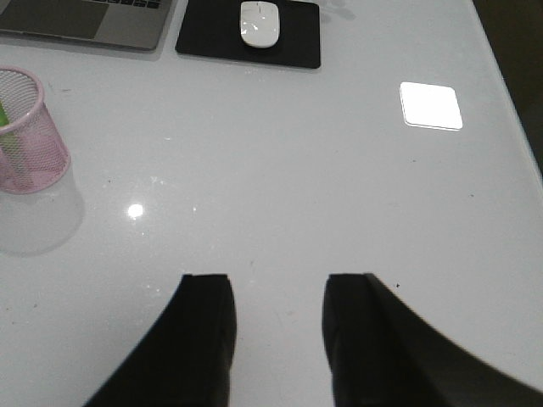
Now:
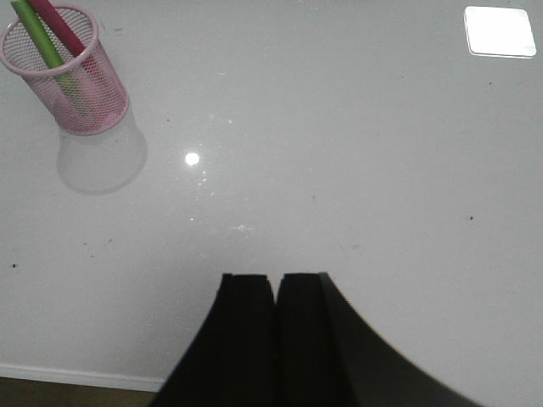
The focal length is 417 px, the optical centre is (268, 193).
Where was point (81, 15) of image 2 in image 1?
[27, 79]
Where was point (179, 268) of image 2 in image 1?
[108, 336]
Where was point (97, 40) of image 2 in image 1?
[42, 103]
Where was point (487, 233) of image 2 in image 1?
[411, 301]
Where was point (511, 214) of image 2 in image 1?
[432, 283]
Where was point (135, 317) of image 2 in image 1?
[56, 391]
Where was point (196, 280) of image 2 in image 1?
[126, 349]
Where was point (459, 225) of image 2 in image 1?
hidden
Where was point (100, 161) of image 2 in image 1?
[33, 221]
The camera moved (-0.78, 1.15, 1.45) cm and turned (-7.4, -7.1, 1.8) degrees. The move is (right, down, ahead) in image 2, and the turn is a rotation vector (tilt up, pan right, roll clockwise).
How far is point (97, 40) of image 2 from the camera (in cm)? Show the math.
In image 1: (42, 103)
Lens distortion: small
With the camera's turn undone = (42, 103) rotated by (7.4, 7.1, -1.8) degrees = (95, 58)
Parallax in y = 58 - 40 = 18 px
Pixels from centre = 58 - 193 = -135 px
Depth = (focal length · move down - pixels from centre · move ahead) / parallax = (417 · 1.15 - (-135) · 1.45) / 18 = (479.55 - (-195.75)) / 18 = 675.3 / 18 = 37.5 cm
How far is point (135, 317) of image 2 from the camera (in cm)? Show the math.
In image 1: (56, 391)
Lens distortion: small
With the camera's turn undone = (56, 391) rotated by (7.4, 7.1, -1.8) degrees = (131, 326)
Parallax in y = 326 - 317 = 9 px, too small to triangulate
Depth by eye ≈ 36.7 cm
